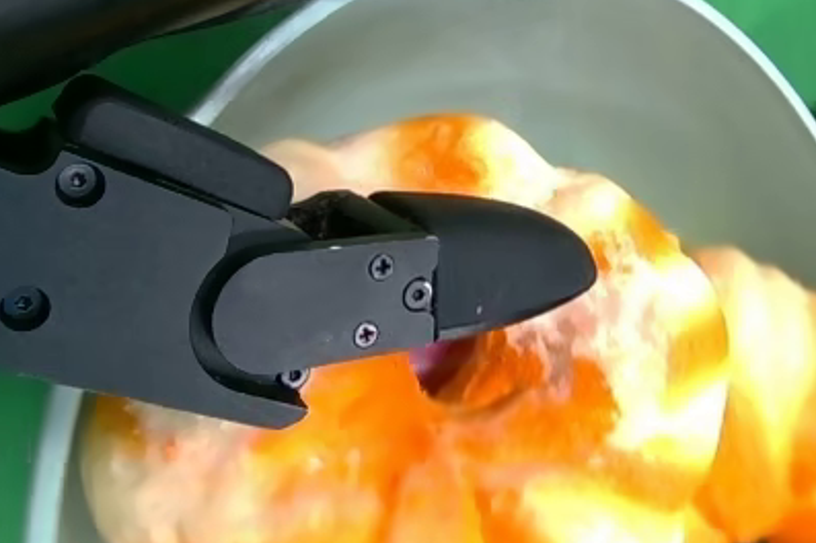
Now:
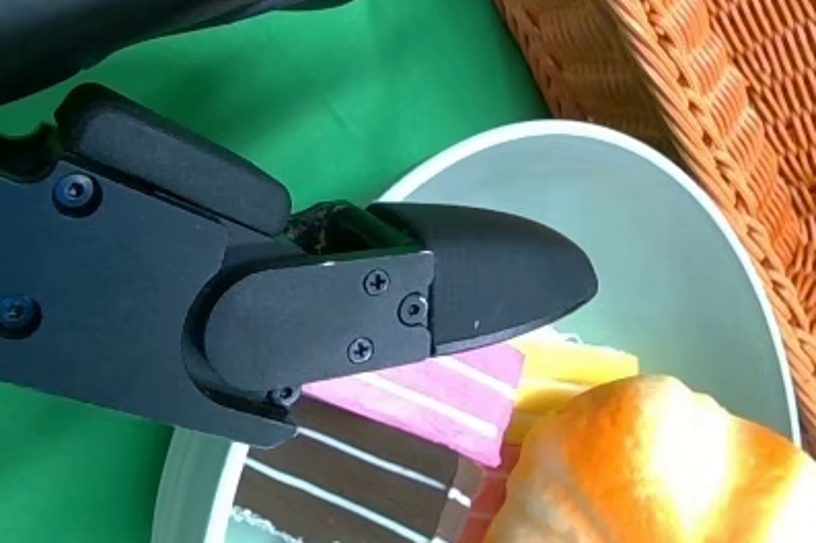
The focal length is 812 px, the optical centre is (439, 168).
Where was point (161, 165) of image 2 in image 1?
on the gripper
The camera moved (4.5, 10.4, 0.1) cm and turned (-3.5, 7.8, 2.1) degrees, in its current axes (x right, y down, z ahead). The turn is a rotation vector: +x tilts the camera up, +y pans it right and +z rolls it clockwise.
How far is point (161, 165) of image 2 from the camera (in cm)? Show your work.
In image 1: it moves with the camera, so can't triangulate
Depth ≈ 10.4 cm
